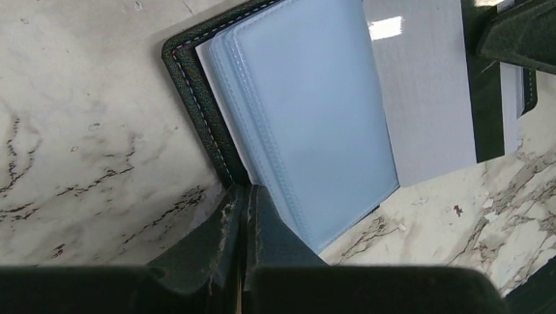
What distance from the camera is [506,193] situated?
9.72 inches

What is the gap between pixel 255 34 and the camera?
0.425ft

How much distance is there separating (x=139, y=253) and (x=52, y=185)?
1.47 inches

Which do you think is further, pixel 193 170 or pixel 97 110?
pixel 193 170

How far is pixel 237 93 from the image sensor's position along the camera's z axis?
133mm

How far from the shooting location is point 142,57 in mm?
124

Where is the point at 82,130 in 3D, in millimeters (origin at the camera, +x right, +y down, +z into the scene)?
(-58, -8, 122)

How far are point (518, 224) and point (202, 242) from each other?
241 millimetres

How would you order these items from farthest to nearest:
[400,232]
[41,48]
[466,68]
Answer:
[400,232] → [466,68] → [41,48]

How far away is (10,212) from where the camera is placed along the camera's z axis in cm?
11.9

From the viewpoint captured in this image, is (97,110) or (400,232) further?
(400,232)

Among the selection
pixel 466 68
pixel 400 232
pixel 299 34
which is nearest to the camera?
pixel 299 34

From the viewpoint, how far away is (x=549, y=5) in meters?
0.144

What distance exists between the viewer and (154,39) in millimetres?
124

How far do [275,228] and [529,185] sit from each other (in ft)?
0.720

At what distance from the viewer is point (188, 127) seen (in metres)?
0.138

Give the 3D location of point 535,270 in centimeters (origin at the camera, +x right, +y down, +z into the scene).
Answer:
(17.8, 7.8, 29.4)

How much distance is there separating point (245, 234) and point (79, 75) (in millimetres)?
66

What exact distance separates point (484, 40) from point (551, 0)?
2.4 cm

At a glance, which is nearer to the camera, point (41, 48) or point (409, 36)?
point (41, 48)

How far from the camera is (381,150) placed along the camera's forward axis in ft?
0.565

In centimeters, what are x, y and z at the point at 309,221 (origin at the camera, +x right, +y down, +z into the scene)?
(1.2, 2.5, 16.2)

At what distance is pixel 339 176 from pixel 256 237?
75mm
